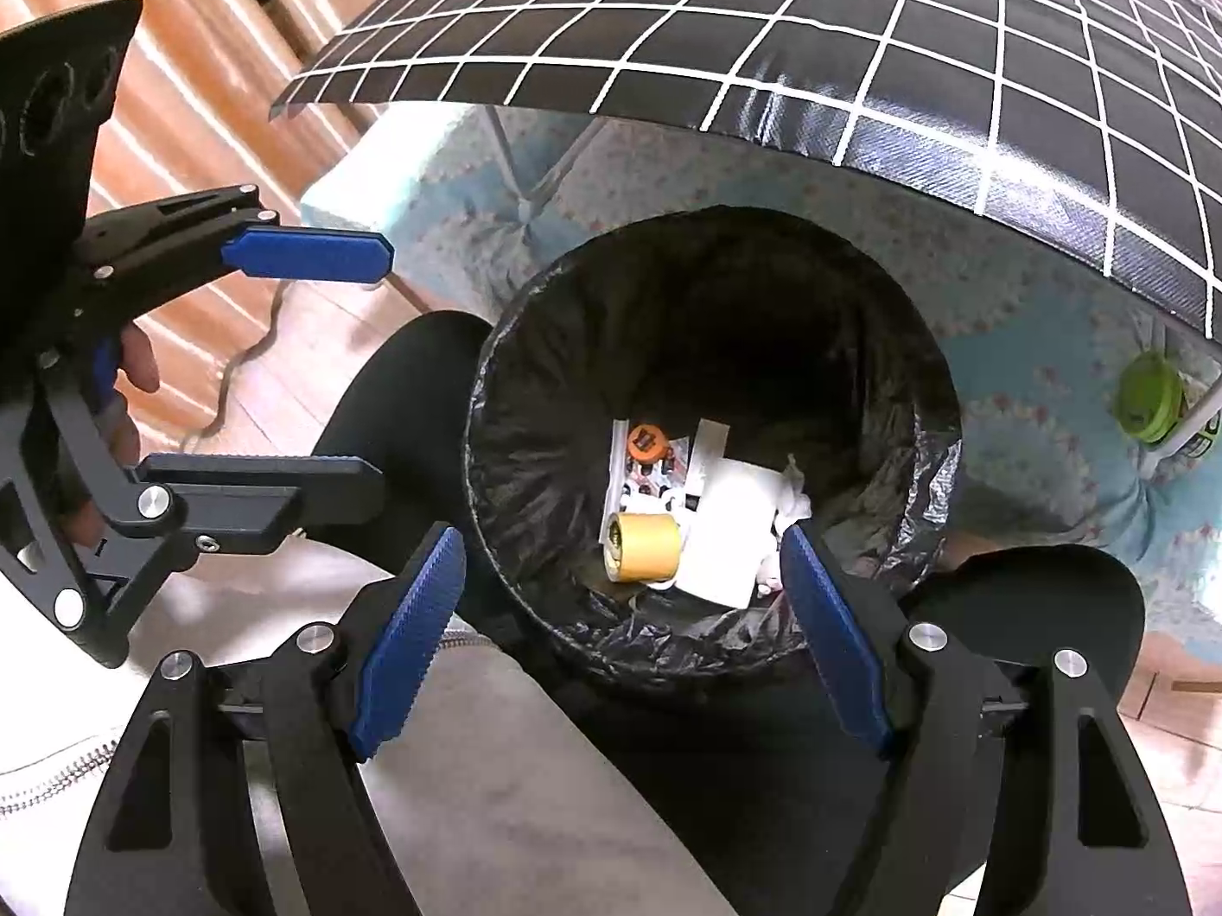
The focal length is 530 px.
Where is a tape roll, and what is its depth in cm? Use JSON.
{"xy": [639, 548], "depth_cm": 31.3}
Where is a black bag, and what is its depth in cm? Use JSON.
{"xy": [745, 318], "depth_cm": 29.9}
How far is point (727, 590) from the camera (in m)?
0.311
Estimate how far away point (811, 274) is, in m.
0.245
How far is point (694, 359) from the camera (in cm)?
34.3
